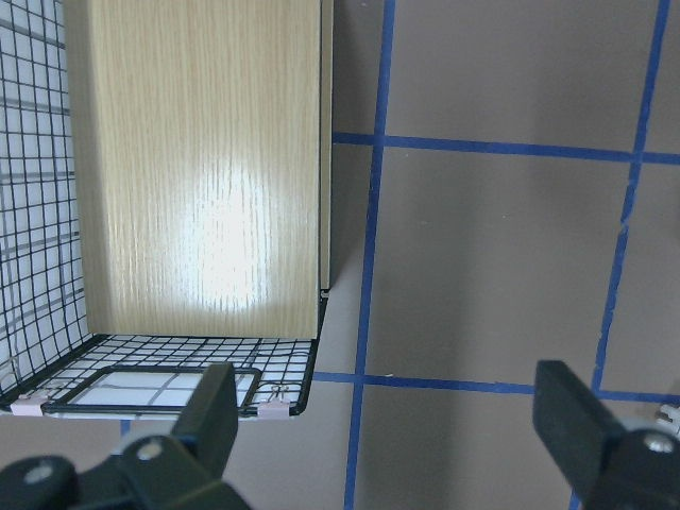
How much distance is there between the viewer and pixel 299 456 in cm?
50.2

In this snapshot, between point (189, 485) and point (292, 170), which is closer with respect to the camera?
point (189, 485)

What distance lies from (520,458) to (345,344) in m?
0.212

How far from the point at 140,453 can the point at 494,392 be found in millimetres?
450

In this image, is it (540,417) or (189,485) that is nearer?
(189,485)

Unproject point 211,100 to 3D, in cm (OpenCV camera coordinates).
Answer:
(-10.6, -12.7, 40.0)

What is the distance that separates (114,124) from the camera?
0.406m

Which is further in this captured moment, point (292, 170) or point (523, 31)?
point (523, 31)

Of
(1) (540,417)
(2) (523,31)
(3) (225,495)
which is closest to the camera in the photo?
(3) (225,495)

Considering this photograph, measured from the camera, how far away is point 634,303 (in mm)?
479

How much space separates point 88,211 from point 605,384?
508mm

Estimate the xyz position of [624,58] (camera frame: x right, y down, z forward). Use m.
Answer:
(0.260, -0.183, 0.453)

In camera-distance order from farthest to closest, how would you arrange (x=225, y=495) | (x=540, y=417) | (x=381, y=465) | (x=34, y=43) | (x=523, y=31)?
(x=381, y=465), (x=523, y=31), (x=34, y=43), (x=540, y=417), (x=225, y=495)

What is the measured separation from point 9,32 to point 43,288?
0.655ft

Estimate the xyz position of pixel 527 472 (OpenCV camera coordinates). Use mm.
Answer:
(187, 218, 498)

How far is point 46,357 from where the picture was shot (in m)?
0.411

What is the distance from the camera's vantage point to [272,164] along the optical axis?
0.411 meters

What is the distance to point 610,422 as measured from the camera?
106 millimetres

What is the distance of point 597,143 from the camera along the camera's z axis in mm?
462

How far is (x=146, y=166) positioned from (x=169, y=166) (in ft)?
0.065

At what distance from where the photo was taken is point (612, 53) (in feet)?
1.486

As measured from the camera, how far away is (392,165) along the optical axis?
18.35 inches

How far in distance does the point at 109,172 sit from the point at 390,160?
9.70 inches
